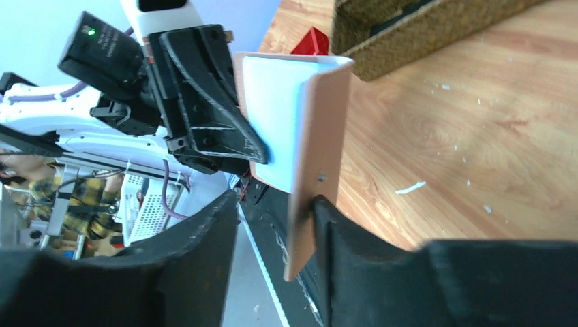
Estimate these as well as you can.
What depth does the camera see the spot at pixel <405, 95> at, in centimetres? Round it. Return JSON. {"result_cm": 32}
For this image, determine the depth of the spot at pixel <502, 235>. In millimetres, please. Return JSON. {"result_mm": 220}
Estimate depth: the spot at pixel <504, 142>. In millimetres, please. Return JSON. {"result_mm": 235}
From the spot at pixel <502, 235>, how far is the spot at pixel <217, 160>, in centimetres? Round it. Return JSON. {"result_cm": 42}
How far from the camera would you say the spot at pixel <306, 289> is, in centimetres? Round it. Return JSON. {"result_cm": 37}
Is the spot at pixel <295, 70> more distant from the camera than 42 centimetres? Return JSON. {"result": false}
